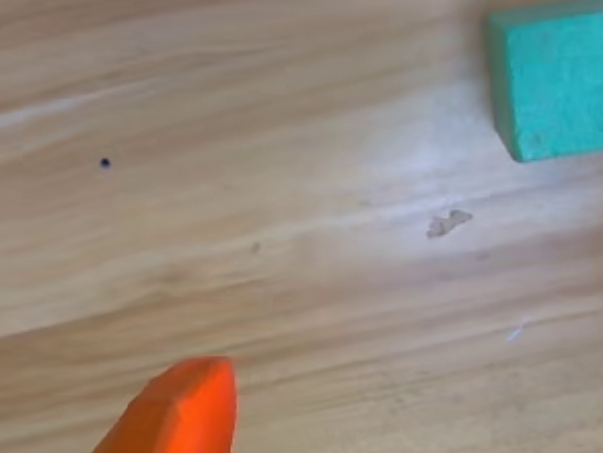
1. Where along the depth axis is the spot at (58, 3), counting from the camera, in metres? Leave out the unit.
0.283
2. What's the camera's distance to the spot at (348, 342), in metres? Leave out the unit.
0.316
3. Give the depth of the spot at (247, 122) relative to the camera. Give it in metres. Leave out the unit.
0.291
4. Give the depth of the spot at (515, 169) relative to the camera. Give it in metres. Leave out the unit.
0.288
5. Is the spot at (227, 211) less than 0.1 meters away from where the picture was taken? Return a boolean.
false
